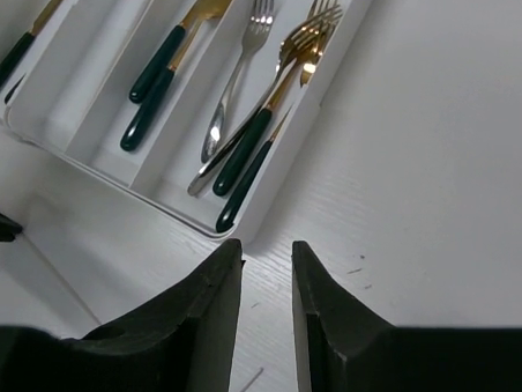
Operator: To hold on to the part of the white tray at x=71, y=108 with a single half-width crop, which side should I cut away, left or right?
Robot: right
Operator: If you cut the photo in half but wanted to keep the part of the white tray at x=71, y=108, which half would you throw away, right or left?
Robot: right
